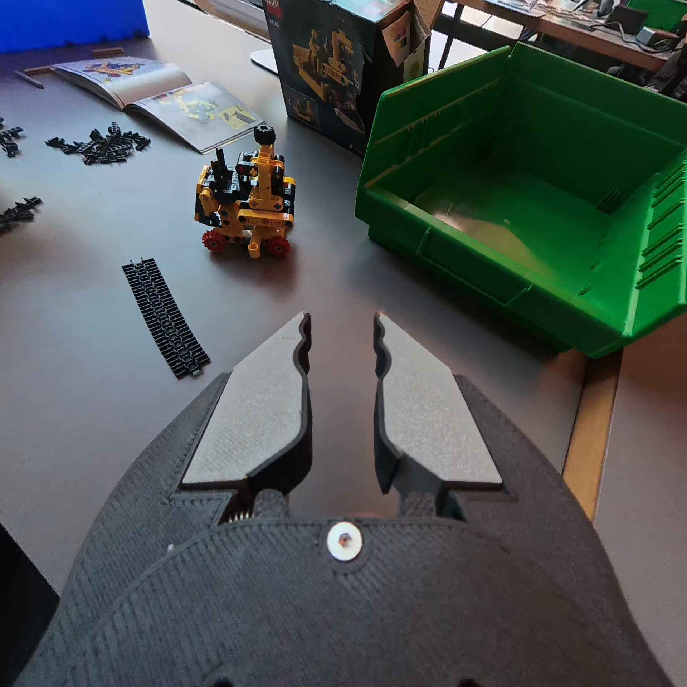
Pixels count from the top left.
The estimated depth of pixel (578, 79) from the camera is 30 cm.
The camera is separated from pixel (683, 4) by 114 cm.
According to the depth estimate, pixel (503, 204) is 33 cm from the camera.
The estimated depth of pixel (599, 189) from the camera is 35 cm.
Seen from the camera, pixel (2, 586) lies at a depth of 12 cm.
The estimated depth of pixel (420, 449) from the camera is 7 cm.
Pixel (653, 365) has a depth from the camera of 20 cm.
